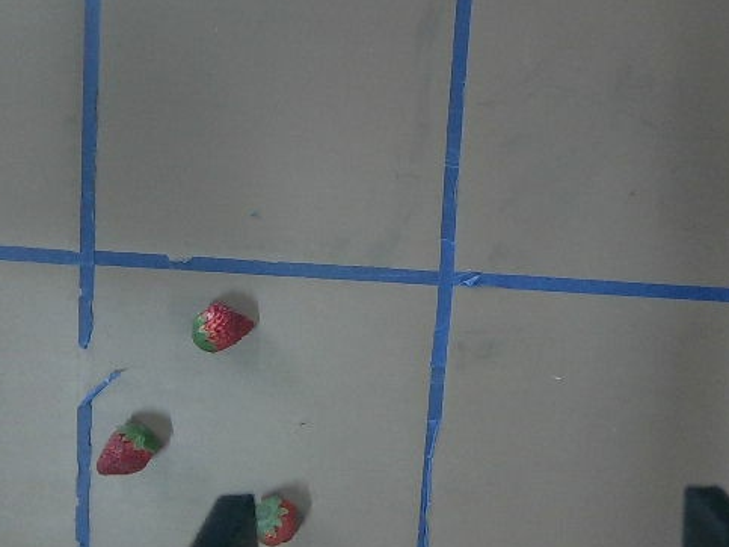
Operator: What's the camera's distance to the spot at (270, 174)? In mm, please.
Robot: 475 mm
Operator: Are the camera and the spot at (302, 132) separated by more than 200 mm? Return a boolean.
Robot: True
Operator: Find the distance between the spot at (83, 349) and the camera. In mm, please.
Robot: 499 mm
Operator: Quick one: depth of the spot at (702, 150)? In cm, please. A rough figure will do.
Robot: 46 cm
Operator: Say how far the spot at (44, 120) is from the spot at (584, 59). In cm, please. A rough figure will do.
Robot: 36 cm
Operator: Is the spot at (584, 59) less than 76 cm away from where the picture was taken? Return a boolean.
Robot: True
